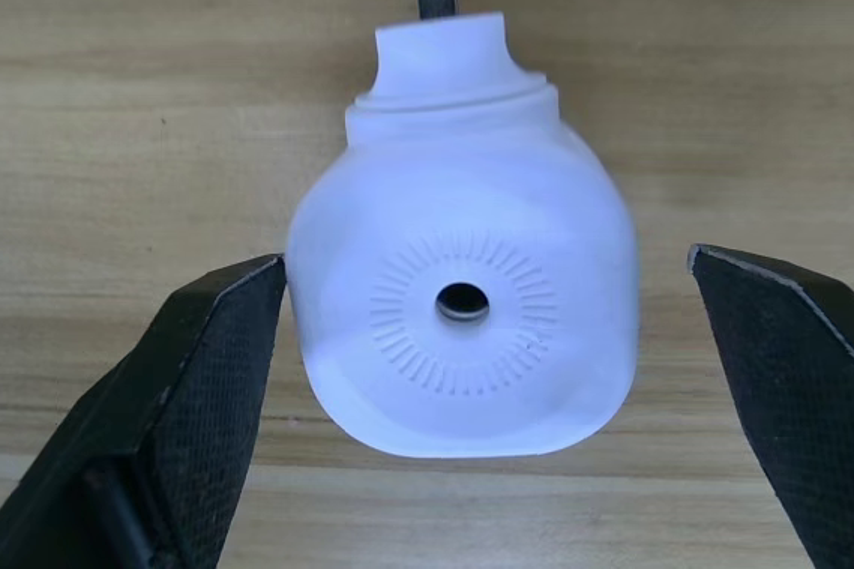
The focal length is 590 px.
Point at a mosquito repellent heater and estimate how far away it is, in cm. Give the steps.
Pixel: (463, 302)
Edges: (462, 15), (462, 457)
Apparent size = 457 - 15 = 442 px
Actual size ≈ 7.1 cm
Distance = focal length · actual size / apparent size = 590 · 7.1 / 442 = 9.5 cm
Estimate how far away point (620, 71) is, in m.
0.113
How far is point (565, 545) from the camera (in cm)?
15.8
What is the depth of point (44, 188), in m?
0.132
